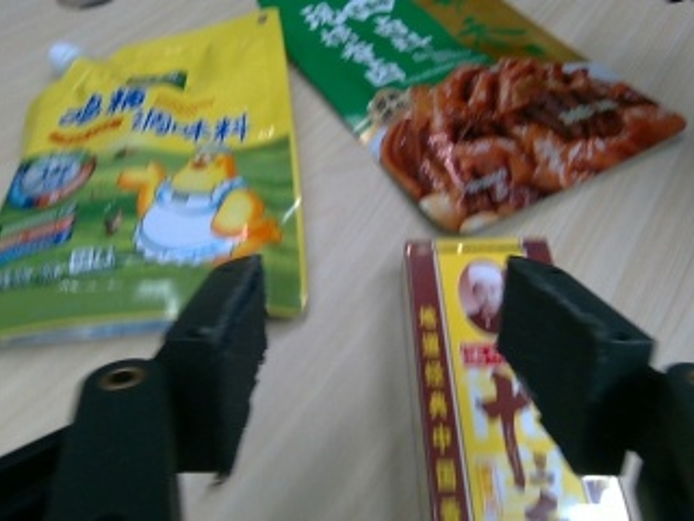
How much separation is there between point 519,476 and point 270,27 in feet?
0.860

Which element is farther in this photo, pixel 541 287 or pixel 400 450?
pixel 400 450

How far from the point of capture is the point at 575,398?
75 millimetres

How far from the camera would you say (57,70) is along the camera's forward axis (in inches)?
11.71

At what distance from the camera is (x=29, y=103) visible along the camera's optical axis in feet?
0.919

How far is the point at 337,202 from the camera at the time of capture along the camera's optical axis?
234 mm

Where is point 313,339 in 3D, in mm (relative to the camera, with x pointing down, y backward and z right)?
(33, -194, -14)

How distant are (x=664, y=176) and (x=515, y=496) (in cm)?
19.0

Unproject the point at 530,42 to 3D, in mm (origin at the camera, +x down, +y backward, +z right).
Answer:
(-141, -304, 119)

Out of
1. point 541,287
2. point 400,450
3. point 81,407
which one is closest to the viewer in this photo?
point 81,407

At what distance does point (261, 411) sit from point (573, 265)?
0.149 m

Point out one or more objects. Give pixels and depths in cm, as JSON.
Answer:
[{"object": "green packet", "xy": [371, 55], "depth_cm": 28.6}, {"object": "yellow-green spout pouch", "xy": [144, 185], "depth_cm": 20.8}, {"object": "red food packet", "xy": [523, 131], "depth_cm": 24.5}]

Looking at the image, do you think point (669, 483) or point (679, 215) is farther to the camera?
point (679, 215)

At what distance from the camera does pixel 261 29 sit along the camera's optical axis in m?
0.277

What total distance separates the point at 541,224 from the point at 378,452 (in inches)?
5.17

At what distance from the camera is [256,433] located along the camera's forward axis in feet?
0.569

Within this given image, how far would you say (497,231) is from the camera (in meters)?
0.223

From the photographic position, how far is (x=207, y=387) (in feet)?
0.232
